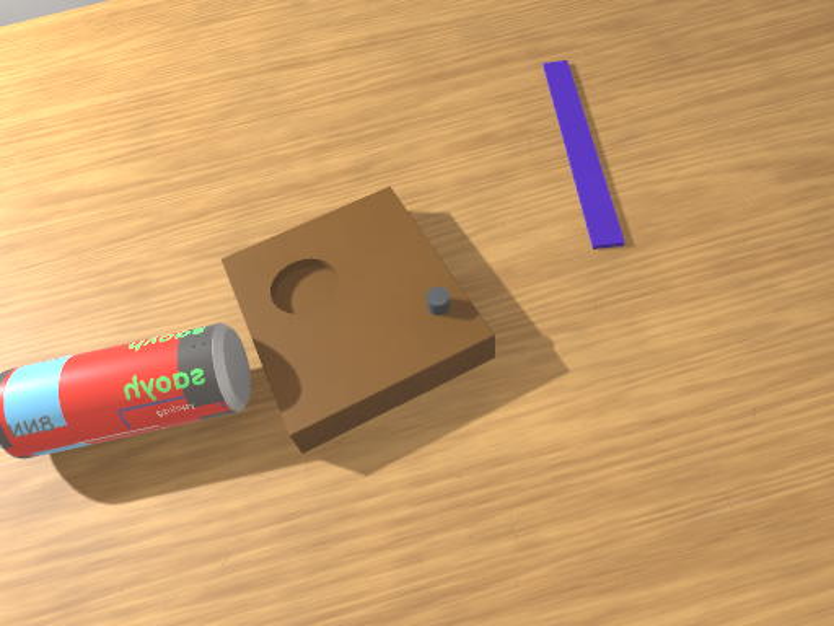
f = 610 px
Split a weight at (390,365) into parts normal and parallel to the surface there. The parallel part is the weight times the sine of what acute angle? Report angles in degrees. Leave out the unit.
0
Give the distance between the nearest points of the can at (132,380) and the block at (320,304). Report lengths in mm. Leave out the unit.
7
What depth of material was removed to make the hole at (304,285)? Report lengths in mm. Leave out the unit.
8
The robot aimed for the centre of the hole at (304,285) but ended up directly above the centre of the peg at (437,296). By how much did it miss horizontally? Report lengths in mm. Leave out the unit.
89
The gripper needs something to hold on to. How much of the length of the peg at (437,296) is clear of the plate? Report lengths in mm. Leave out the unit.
10
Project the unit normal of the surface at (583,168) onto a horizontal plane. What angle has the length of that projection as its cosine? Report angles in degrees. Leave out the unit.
90
